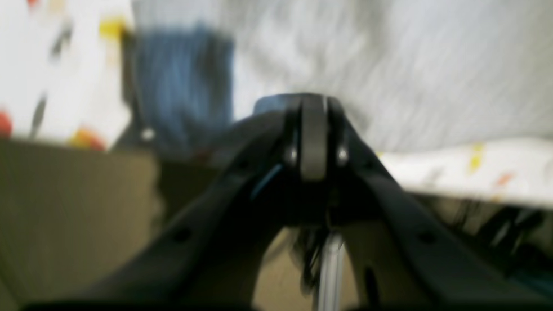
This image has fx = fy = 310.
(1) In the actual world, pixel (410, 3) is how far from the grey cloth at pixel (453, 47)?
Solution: Roughly 2.9 centimetres.
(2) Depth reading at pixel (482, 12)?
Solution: Roughly 13.1 centimetres.
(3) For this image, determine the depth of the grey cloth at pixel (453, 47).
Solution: Roughly 13.3 centimetres.
